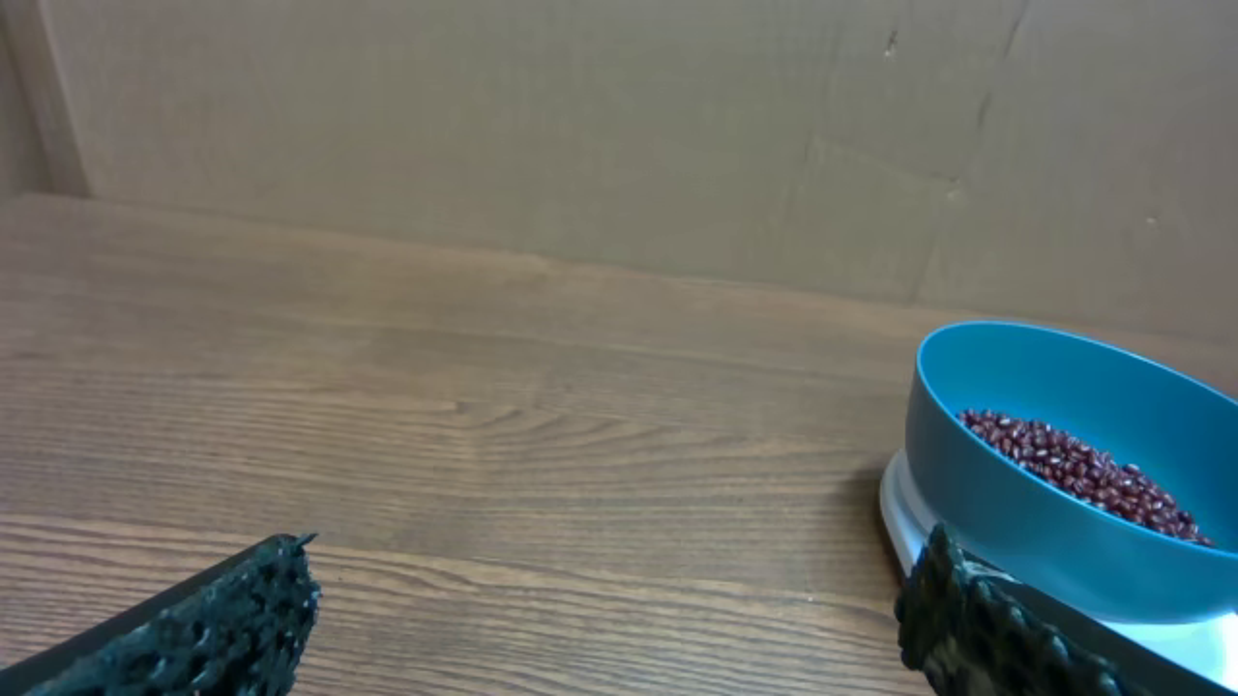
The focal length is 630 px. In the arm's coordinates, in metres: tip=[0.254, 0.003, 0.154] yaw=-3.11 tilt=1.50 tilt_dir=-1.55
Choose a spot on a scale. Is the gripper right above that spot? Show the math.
Scale: pixel (1196, 644)
Spot straight below the gripper: below the picture
Gap right in the picture ≈ 0.280 m
Gap up in the picture ≈ 0.109 m
Picture right, in the arm's axes = (cos(yaw), sin(yaw)) = (cos(-3.11), sin(-3.11)) = (-1.000, -0.032)
Picture up, in the arm's axes = (-sin(yaw), cos(yaw)) = (0.032, -1.000)
Move = gap right × picture right + gap up × picture up = 0.280 × (-1.000, -0.032) + 0.109 × (0.032, -1.000) = (-0.277, -0.118) m
Goal = tip + move = (0.254, 0.003) + (-0.277, -0.118) = (-0.023, -0.115) m
Distance to move = √((-0.277)² + (-0.118)²) = 0.301 m
Lined up (within 0.02 m)? 0.301 ≥ 0.02, so no
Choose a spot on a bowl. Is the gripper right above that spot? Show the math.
Bowl: pixel (1026, 370)
Spot straight below the gripper: below the picture
Gap right in the picture ≈ 0.248 m
Gap up in the picture ≈ 0.239 m
Picture right, in the arm's axes = (cos(yaw), sin(yaw)) = (cos(-3.11), sin(-3.11)) = (-1.000, -0.032)
Picture up, in the arm's axes = (-sin(yaw), cos(yaw)) = (0.032, -1.000)
Move = gap right × picture right + gap up × picture up = 0.248 × (-1.000, -0.032) + 0.239 × (0.032, -1.000) = (-0.240, -0.247) m
Goal = tip + move = (0.254, 0.003) + (-0.240, -0.247) = (0.014, -0.244) m
Distance to move = √((-0.240)² + (-0.247)²) = 0.344 m
Lined up (within 0.02 m)? 0.344 ≥ 0.02, so no
